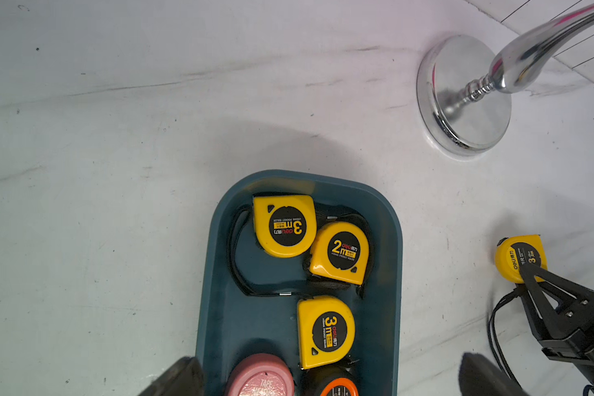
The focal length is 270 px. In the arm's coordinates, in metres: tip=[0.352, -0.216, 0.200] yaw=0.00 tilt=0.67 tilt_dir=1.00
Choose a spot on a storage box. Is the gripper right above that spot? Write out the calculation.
Storage box: at (258, 317)
Going straight down, the gripper lands at: (247, 283)
Offset right in the image ≈ 0.011 m
Offset up in the image ≈ -0.032 m
Image right, in the arm's axes = (cos(yaw), sin(yaw)) = (cos(0.00), sin(0.00)) = (1.000, 0.000)
Image up, in the arm's axes = (-sin(yaw), cos(yaw)) = (0.000, 1.000)
Move = offset right × image right + offset up × image up = 0.011 × (1.000, 0.000) + (-0.032) × (0.000, 1.000) = (0.011, -0.032) m
Target = tip + move = (0.352, -0.216) + (0.011, -0.032) = (0.363, -0.248) m
Length of the move = √(0.011² + (-0.032)²) = 0.034 m
Lined up (within 0.02 m)? 0.034 ≥ 0.02, so no
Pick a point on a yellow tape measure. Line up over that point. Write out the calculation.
Yellow tape measure: at (517, 257)
Going straight down, the gripper lands at: (247, 283)
Offset right in the image ≈ 0.331 m
Offset up in the image ≈ 0.013 m
Image right, in the arm's axes = (cos(yaw), sin(yaw)) = (cos(0.00), sin(0.00)) = (1.000, 0.000)
Image up, in the arm's axes = (-sin(yaw), cos(yaw)) = (0.000, 1.000)
Move = offset right × image right + offset up × image up = 0.331 × (1.000, 0.000) + 0.013 × (0.000, 1.000) = (0.331, 0.013) m
Target = tip + move = (0.352, -0.216) + (0.331, 0.013) = (0.683, -0.203) m
Length of the move = √(0.331² + 0.013²) = 0.331 m
Lined up already (within 0.02 m)? 0.331 ≥ 0.02, so no
